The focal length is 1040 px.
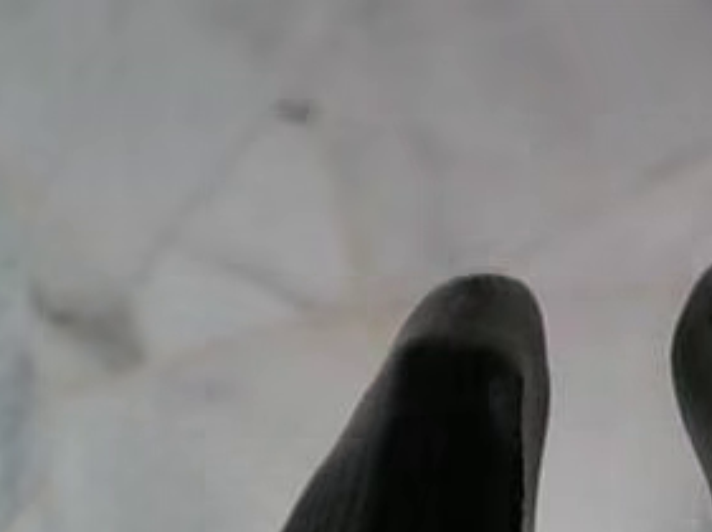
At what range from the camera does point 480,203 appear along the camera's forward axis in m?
0.744

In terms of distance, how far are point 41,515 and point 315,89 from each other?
42.5 cm

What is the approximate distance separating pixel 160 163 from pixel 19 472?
0.954 feet

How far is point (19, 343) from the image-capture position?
0.941m

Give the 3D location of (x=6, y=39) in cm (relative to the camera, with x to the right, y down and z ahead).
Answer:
(-29.5, -19.6, 94.9)

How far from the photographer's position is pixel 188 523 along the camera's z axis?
86.1 cm

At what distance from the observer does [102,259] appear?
35.56 inches

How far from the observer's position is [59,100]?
924 millimetres

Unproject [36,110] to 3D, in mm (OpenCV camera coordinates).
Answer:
(-265, -133, 934)

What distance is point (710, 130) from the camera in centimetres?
66.2

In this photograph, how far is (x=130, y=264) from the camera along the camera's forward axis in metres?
0.891

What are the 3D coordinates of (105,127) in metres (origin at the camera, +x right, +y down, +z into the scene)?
(-0.203, -0.114, 0.904)

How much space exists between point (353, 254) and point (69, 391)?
286mm

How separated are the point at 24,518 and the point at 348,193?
40.0 cm

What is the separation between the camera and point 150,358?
2.889 feet

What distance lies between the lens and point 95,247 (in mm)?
907
